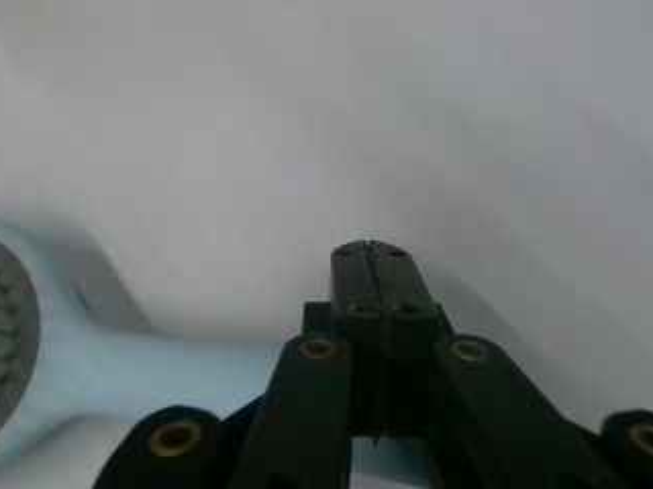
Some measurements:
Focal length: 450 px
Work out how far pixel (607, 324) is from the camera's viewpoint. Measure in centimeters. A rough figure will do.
The camera is 11 cm from pixel (607, 324).
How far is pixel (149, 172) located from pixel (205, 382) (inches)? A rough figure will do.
I'd say 3 in.
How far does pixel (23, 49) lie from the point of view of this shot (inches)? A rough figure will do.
I'd say 6 in.
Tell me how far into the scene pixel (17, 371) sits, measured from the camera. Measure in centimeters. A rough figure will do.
It's about 11 cm away.
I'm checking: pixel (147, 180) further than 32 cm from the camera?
no
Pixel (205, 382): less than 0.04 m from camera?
no
